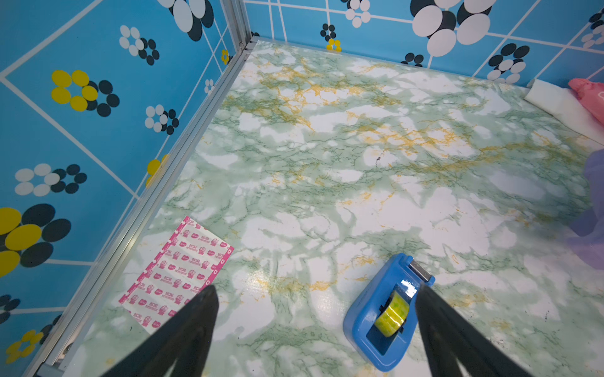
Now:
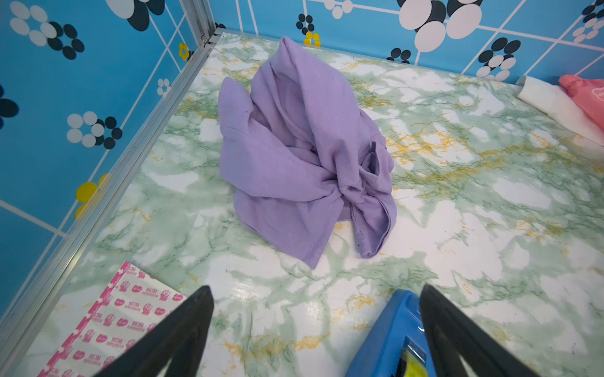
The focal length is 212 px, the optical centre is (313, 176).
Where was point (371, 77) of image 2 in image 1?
[385, 79]
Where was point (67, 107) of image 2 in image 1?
[146, 100]
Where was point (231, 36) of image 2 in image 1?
[265, 44]
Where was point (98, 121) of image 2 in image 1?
[164, 112]
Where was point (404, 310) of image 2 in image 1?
[397, 266]
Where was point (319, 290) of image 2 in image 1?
[330, 249]
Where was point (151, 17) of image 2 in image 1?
[203, 29]
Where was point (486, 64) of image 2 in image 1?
[496, 68]
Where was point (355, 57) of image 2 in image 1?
[371, 61]
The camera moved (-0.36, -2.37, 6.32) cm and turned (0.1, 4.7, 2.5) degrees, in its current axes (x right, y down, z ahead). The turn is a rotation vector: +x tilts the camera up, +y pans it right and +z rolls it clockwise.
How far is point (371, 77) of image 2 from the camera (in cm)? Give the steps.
Match in image 1: (385, 79)
Lens distortion: small, but non-square pixels can throw off triangulation
Depth ≈ 41.5 cm
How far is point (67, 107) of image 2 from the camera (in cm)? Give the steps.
Match in image 1: (146, 100)
Lens distortion: small
With the camera's turn undone = (146, 100) rotated by (-0.1, -4.7, -2.5) degrees = (112, 103)
Disparity in x = 112 - 67 = 45 px
Pixels from centre = 112 - 313 = -201 px
Depth = (focal length · move right - pixels from centre · move ahead) / disparity = (212 · (-0.36) - (-201) · 6.32) / 45 = (-76.32 - (-1270.32)) / 45 = 1194 / 45 = 26.5 cm
